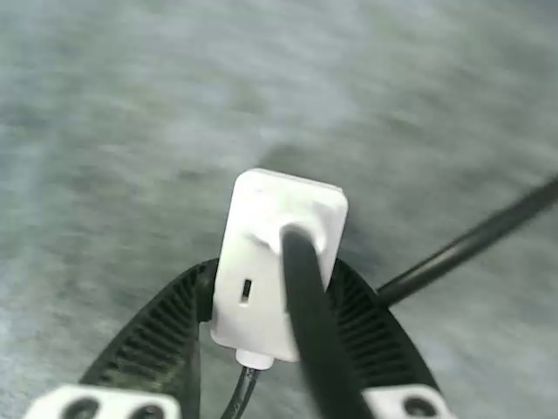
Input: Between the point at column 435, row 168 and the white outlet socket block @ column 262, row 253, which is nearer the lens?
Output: white outlet socket block @ column 262, row 253
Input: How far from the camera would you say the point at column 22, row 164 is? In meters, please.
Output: 0.149
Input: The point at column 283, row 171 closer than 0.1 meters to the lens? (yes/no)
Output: No.
